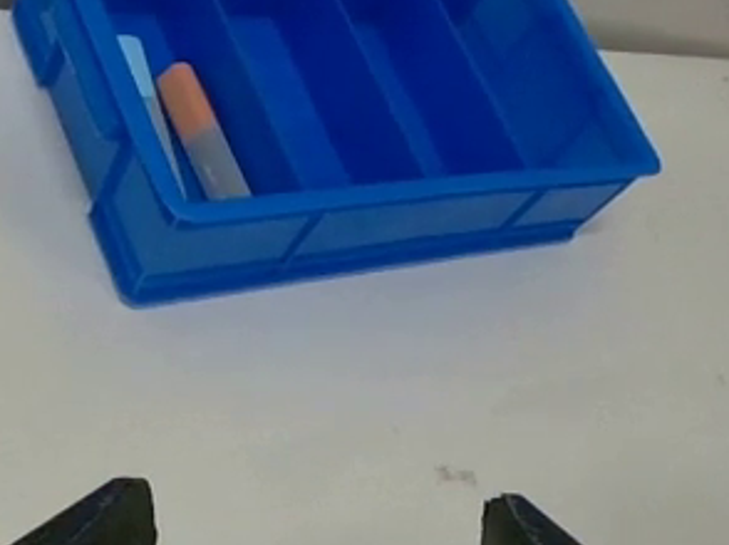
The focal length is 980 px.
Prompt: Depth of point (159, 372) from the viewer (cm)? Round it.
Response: ~47cm.

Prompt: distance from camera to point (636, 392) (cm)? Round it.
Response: ~63cm.

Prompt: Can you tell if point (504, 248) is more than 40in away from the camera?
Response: No.

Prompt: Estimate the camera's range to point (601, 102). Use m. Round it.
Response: ~0.65m.

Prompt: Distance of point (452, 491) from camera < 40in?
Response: Yes.

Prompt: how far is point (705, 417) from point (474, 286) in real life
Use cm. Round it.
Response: ~19cm.

